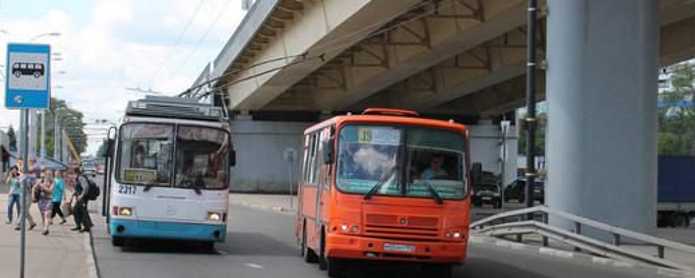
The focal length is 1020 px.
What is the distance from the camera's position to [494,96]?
58.8 m

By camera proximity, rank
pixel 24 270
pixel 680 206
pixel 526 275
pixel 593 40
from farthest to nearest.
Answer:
pixel 680 206 > pixel 593 40 > pixel 526 275 > pixel 24 270

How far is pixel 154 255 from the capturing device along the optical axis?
19.2 metres

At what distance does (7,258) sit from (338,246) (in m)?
5.50

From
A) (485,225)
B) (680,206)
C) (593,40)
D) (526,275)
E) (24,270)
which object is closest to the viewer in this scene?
(24,270)

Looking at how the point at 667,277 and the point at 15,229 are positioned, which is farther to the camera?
the point at 15,229

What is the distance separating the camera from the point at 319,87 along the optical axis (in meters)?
52.7

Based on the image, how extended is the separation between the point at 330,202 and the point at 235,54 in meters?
32.4

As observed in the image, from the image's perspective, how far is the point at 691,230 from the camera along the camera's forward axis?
35.2 meters

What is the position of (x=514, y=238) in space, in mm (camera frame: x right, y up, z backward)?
(4242, -2529, -25816)

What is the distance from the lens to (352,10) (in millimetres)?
27831

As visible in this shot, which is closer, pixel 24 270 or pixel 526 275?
pixel 24 270

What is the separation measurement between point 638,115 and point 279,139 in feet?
148

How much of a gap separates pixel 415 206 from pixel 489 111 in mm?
48404

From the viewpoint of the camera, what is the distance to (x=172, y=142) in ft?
64.1

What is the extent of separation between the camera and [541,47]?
36279 millimetres

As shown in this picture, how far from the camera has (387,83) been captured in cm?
4459

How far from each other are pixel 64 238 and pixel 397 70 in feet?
67.1

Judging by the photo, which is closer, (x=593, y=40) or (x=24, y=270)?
(x=24, y=270)

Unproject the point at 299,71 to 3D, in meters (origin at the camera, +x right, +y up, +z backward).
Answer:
(-1.96, 2.75, -41.46)

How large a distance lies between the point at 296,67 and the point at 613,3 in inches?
749

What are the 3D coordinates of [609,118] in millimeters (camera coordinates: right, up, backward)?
(5802, 458, -22574)

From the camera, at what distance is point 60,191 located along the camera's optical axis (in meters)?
25.5
